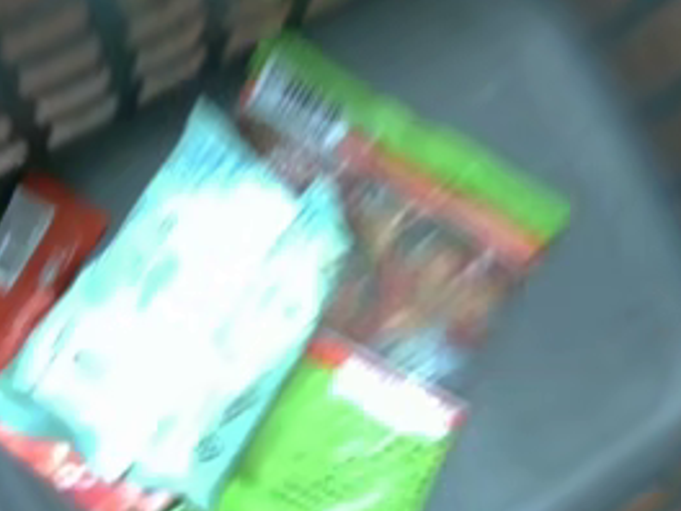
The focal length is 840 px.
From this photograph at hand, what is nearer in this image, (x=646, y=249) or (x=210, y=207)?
(x=210, y=207)

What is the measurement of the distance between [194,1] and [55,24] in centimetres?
4.9

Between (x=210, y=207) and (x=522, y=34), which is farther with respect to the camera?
(x=522, y=34)

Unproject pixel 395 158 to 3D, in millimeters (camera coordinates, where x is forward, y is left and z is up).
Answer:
(323, -21, 36)

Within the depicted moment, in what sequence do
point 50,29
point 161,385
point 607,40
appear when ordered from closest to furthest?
point 50,29
point 161,385
point 607,40

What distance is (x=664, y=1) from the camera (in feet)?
1.017

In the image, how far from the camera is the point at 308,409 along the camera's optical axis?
0.310 meters

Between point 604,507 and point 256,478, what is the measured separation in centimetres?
14.2

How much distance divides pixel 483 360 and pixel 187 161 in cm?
14.3

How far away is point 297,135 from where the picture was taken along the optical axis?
12.43 inches

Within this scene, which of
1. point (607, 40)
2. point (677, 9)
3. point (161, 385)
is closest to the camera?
point (161, 385)

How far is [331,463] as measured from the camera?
31.1cm

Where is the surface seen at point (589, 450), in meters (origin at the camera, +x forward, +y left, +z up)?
(0.342, -0.102, -0.080)

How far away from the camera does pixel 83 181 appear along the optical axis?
319 mm

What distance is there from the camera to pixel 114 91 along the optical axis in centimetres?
29.0

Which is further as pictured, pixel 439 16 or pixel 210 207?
pixel 439 16

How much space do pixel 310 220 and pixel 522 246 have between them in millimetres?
96

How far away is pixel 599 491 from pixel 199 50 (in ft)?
0.761

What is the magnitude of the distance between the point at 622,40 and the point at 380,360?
0.160m

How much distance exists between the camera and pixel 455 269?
1.067 feet

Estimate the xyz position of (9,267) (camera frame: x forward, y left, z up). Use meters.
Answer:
(0.297, 0.118, -0.004)

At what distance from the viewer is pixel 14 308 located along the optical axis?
11.70 inches

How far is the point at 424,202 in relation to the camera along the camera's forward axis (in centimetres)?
32.3
